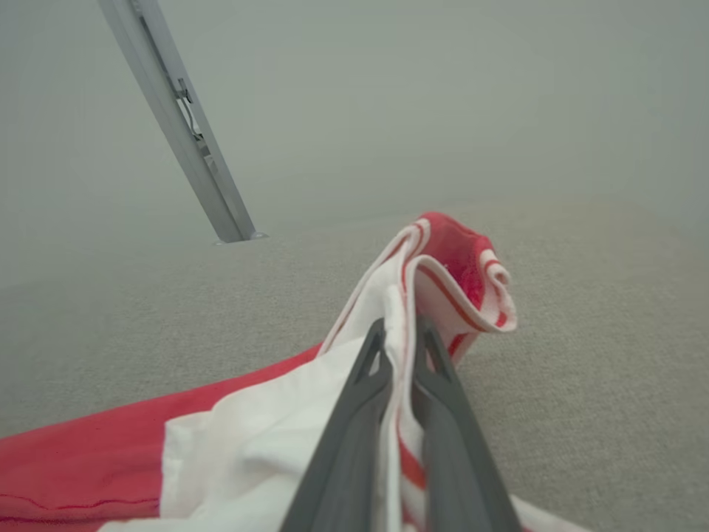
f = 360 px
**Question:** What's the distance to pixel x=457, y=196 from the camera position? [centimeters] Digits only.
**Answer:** 63.8

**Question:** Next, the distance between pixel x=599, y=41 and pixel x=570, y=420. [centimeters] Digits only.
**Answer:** 56.4

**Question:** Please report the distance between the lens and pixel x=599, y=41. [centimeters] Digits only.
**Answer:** 48.5

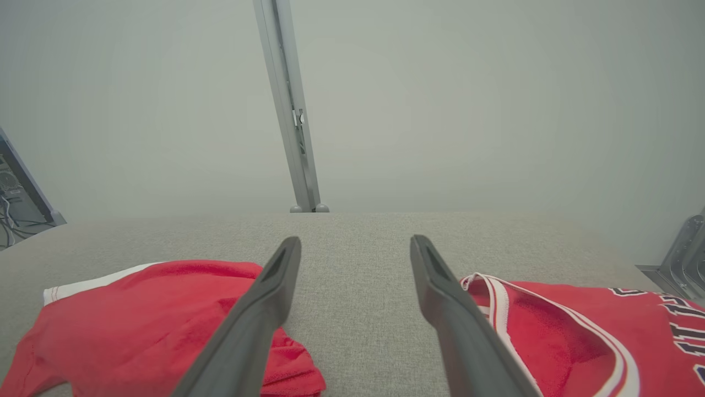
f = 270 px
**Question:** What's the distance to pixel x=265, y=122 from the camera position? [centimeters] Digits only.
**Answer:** 68.9

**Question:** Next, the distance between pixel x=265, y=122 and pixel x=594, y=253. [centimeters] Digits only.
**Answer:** 70.1

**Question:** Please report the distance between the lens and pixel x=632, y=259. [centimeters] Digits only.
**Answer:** 70.1

